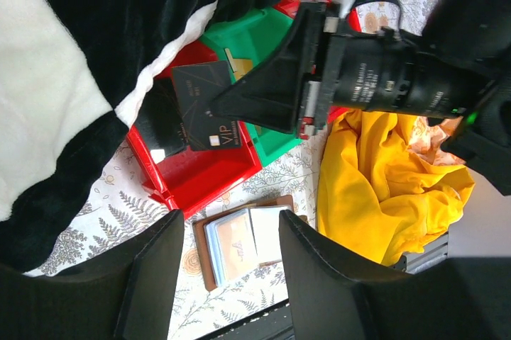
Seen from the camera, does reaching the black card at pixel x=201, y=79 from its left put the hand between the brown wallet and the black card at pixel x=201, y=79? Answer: no
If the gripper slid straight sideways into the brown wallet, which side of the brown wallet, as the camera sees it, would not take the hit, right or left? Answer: right
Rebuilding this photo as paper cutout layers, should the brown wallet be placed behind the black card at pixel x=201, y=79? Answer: yes
